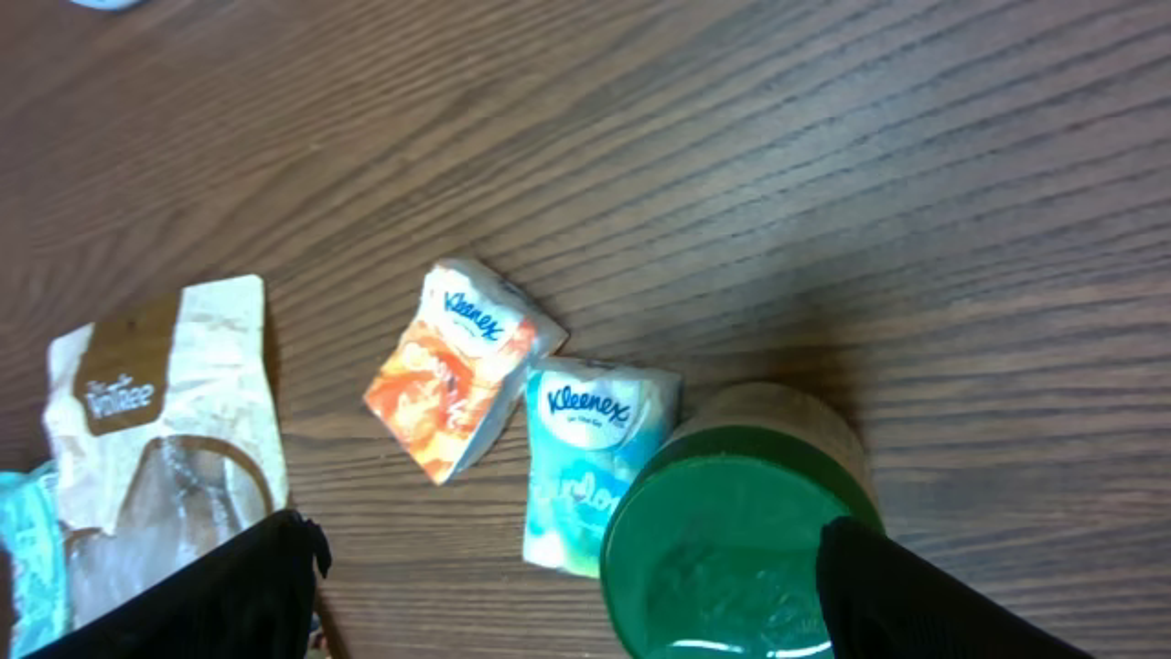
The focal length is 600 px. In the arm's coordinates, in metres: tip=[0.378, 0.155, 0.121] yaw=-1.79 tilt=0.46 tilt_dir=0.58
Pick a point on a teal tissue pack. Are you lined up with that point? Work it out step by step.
Teal tissue pack: pixel (604, 403)
Spot straight below the gripper: (655, 446)
Gap right in the image ≈ -0.028 m
Gap up in the image ≈ -0.002 m
Image right, in the arm's axes = (cos(yaw), sin(yaw)) = (cos(-1.79), sin(-1.79)) = (-0.217, -0.976)
Image up, in the arm's axes = (-sin(yaw), cos(yaw)) = (0.976, -0.217)
Move = gap right * image right + gap up * image up = -0.028 * (-0.217, -0.976) + (-0.002) * (0.976, -0.217) = (0.004, 0.028) m
New position = tip + move = (0.378, 0.155) + (0.004, 0.028) = (0.382, 0.183) m
Length of the move = sqrt(0.004^2 + 0.028^2) = 0.028 m
Lined up (within 0.02 m)? 0.028 >= 0.02, so no
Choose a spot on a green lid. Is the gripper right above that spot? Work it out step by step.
Green lid: pixel (729, 504)
Spot straight below the gripper: (655, 446)
Gap right in the image ≈ 0.018 m
Gap up in the image ≈ -0.009 m
Image right, in the arm's axes = (cos(yaw), sin(yaw)) = (cos(-1.79), sin(-1.79)) = (-0.217, -0.976)
Image up, in the arm's axes = (-sin(yaw), cos(yaw)) = (0.976, -0.217)
Move = gap right * image right + gap up * image up = 0.018 * (-0.217, -0.976) + (-0.009) * (0.976, -0.217) = (-0.013, -0.016) m
New position = tip + move = (0.378, 0.155) + (-0.013, -0.016) = (0.365, 0.139) m
Length of the move = sqrt((-0.013)^2 + (-0.016)^2) = 0.021 m
Lined up (within 0.02 m)? 0.021 >= 0.02, so no
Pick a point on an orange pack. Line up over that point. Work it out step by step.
Orange pack: pixel (449, 381)
Spot straight below the gripper: (655, 446)
Gap right in the image ≈ -0.089 m
Gap up in the image ≈ 0.000 m
Image right, in the arm's axes = (cos(yaw), sin(yaw)) = (cos(-1.79), sin(-1.79)) = (-0.217, -0.976)
Image up, in the arm's axes = (-sin(yaw), cos(yaw)) = (0.976, -0.217)
Move = gap right * image right + gap up * image up = -0.089 * (-0.217, -0.976) + 0.000 * (0.976, -0.217) = (0.019, 0.087) m
New position = tip + move = (0.378, 0.155) + (0.019, 0.087) = (0.397, 0.242) m
Length of the move = sqrt(0.019^2 + 0.087^2) = 0.089 m
Lined up to begin with (within 0.02 m)? 0.089 >= 0.02, so no
